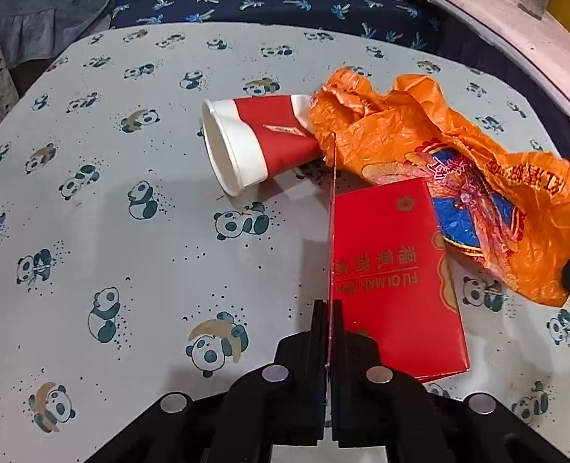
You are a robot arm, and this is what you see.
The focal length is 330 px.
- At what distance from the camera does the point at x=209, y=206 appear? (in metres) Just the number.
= 0.214
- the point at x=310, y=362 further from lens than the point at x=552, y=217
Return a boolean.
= False
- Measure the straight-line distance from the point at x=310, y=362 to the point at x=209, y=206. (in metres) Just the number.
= 0.148
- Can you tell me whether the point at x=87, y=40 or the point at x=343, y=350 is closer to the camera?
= point at x=343, y=350
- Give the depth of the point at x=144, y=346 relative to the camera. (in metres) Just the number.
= 0.164
